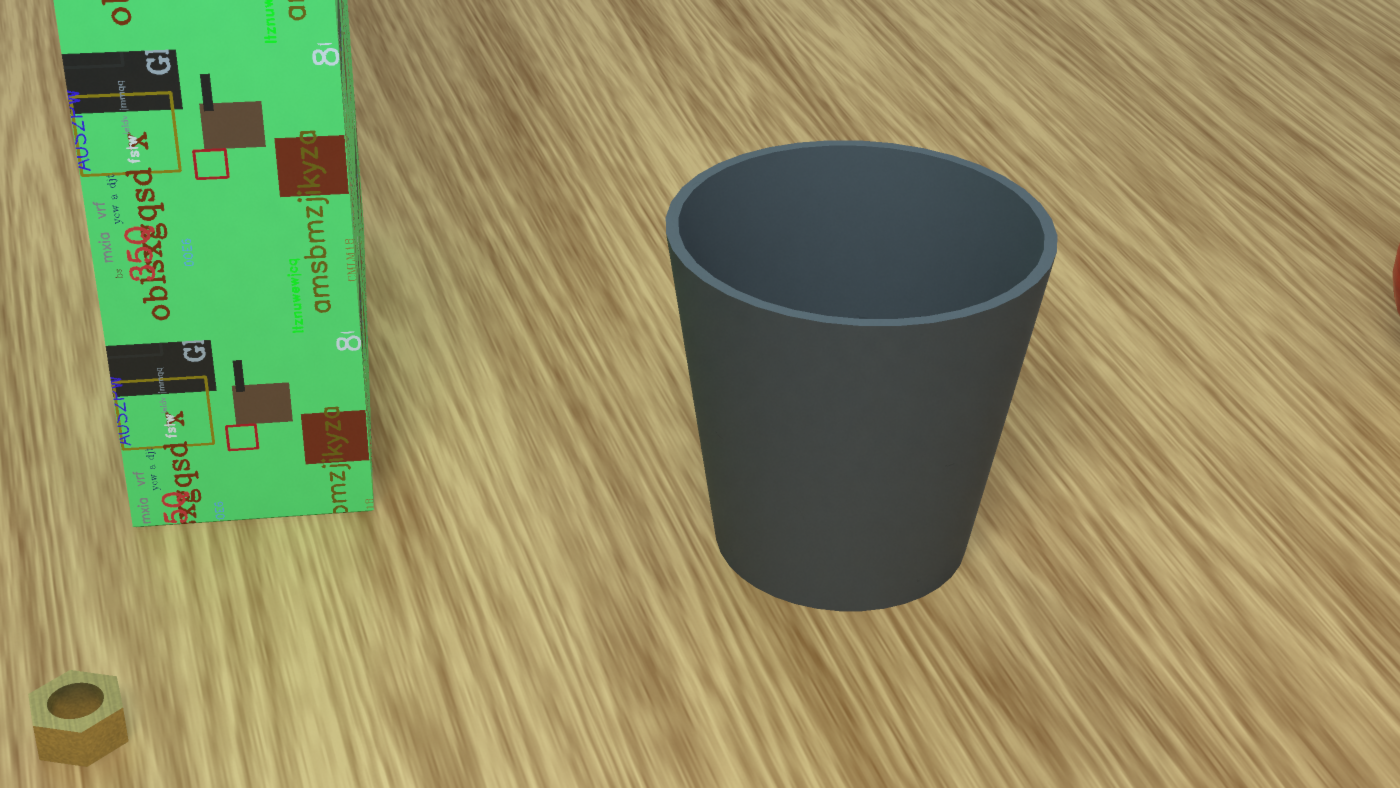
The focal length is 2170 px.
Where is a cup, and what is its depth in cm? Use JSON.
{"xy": [853, 404], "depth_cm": 48.3}
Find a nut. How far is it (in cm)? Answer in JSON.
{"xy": [78, 718], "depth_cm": 47.4}
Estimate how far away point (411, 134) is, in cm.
74.4
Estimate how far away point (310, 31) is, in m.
0.48
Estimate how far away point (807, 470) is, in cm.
49.8
